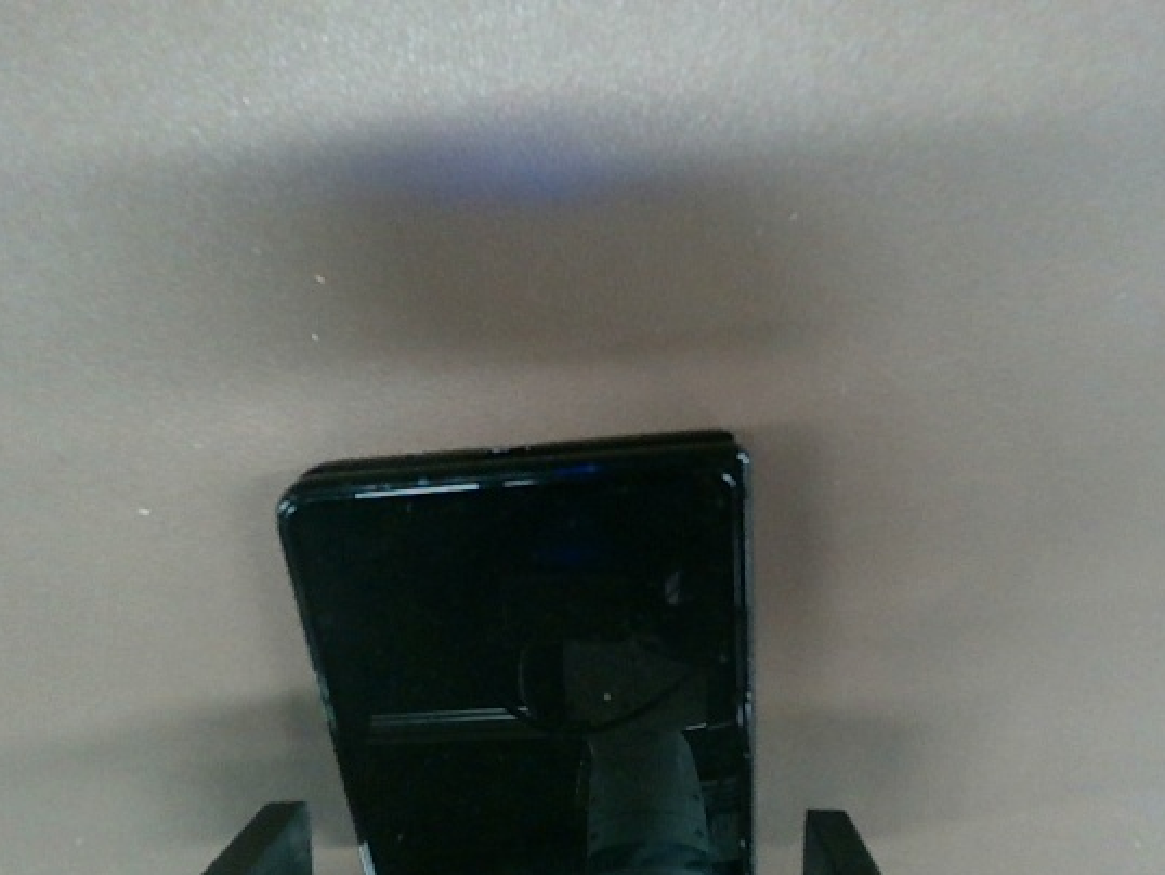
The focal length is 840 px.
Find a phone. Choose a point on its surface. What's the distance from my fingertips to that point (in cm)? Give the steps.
Where the fingertips would meet: at (565, 828), depth ≈ 16.4 cm
Phone: at (525, 616), depth ≈ 13.2 cm
Forward = object depth - fingertip depth = 13.2 - 16.4 = -3.2 cm
Right of the fingertips ≈ -0.4 cm
Down from the fingertips ≈ -4.5 cm
Straight-line distance = √(forward² + right² + down²) = √((-3.2)² + (-0.4)² + (-4.5)²) = 5.5 cm
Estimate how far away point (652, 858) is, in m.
0.149
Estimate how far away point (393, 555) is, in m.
0.128
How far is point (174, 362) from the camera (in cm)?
12.4
